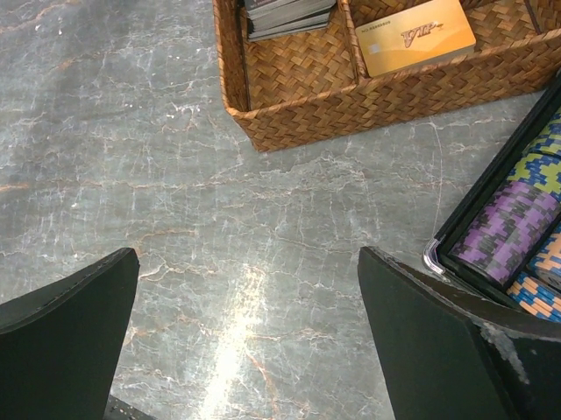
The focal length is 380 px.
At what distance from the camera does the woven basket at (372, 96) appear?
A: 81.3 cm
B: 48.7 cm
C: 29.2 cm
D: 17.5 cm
C: 29.2 cm
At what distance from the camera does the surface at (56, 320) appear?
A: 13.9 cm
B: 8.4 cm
B: 8.4 cm
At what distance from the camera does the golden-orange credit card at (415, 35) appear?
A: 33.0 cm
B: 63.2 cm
A: 33.0 cm
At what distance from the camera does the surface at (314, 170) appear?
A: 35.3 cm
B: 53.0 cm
A: 35.3 cm
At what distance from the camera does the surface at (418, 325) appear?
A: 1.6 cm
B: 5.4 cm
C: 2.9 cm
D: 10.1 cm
D: 10.1 cm
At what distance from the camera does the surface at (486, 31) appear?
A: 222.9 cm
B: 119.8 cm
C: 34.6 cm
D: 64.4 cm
C: 34.6 cm
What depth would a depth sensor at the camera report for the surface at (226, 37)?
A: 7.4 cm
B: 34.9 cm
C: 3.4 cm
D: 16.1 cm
B: 34.9 cm
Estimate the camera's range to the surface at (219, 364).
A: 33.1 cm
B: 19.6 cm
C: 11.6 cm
A: 33.1 cm
